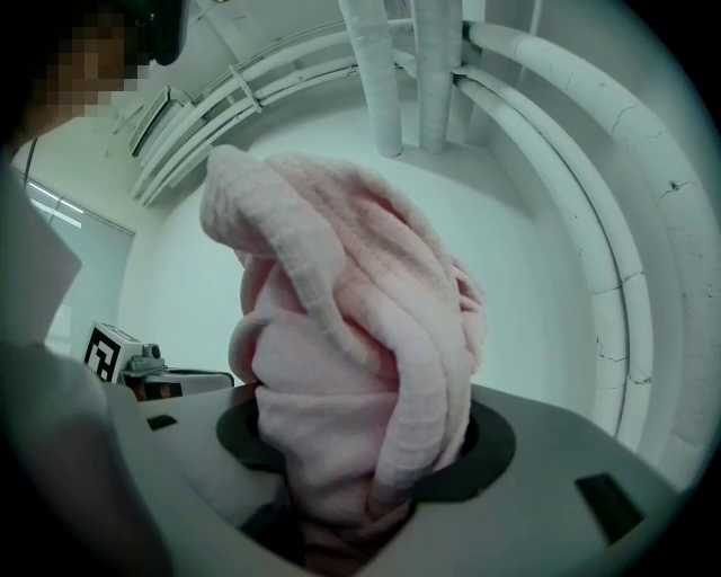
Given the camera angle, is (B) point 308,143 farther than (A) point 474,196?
Yes

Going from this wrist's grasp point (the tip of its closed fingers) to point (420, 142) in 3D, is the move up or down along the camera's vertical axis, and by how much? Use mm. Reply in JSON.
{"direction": "up", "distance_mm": 732}

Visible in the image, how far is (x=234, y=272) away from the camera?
68.5 cm

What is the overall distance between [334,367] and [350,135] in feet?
3.722

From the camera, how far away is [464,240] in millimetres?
511

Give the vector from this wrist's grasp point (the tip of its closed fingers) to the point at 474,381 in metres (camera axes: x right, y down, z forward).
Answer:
(0.336, 0.218, 0.304)

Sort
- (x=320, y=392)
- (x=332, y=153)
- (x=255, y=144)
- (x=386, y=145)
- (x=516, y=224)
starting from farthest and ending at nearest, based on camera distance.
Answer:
(x=255, y=144)
(x=332, y=153)
(x=386, y=145)
(x=516, y=224)
(x=320, y=392)

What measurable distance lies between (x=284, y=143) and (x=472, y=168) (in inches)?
45.69

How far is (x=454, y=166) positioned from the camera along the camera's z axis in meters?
0.590

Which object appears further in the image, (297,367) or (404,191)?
(404,191)

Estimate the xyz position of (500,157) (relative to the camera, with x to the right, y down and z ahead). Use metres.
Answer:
(0.642, -0.612, 0.541)

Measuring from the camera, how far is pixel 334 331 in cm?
6.2

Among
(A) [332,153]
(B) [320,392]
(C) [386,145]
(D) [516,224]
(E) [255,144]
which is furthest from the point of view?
(E) [255,144]

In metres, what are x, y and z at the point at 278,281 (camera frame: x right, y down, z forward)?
(-0.037, -0.003, 0.071)

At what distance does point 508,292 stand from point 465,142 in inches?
29.81

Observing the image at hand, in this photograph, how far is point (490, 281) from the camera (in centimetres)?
46.5

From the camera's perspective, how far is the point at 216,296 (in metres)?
0.683

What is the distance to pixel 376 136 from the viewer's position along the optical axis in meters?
0.611

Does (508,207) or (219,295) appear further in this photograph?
(219,295)

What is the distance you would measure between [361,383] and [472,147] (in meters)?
1.050

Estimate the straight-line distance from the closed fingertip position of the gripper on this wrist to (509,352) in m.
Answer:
0.561

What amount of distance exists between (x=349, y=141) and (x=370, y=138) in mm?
111

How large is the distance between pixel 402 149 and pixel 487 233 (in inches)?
21.57

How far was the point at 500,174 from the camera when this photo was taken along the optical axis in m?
0.539

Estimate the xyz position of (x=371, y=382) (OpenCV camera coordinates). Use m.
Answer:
(0.004, 0.038, 0.063)

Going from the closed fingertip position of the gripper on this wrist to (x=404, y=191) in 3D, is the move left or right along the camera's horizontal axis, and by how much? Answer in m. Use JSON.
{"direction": "right", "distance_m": 0.173}

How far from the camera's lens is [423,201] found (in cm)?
57.6
